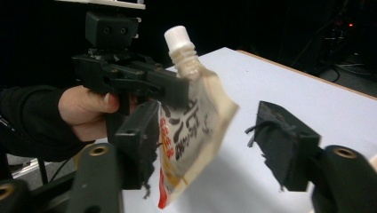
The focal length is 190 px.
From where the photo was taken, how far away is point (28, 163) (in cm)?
119.9

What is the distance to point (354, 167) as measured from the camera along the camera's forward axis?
0.061 m

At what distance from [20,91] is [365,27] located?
222.8cm

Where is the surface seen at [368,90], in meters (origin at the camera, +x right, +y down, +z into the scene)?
(1.339, -0.121, 1.426)

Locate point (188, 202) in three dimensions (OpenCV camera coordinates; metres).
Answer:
(0.000, 0.131, 0.261)

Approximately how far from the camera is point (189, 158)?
0.144 metres

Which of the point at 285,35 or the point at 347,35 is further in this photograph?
the point at 347,35

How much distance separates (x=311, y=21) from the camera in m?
1.294

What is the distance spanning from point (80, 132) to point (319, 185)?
25.0 centimetres

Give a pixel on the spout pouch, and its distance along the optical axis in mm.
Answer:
(191, 120), 143 mm

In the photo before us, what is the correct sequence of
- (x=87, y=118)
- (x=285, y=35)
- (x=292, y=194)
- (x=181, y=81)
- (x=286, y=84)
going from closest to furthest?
(x=181, y=81) < (x=87, y=118) < (x=292, y=194) < (x=286, y=84) < (x=285, y=35)

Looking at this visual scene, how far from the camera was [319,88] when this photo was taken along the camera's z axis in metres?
0.434

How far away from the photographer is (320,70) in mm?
1537

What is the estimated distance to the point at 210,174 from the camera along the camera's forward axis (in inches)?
11.48

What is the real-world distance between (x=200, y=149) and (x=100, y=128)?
0.162m

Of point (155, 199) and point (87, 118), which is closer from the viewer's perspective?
point (87, 118)

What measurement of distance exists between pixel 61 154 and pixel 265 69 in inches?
19.68

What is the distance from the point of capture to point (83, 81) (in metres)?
0.189
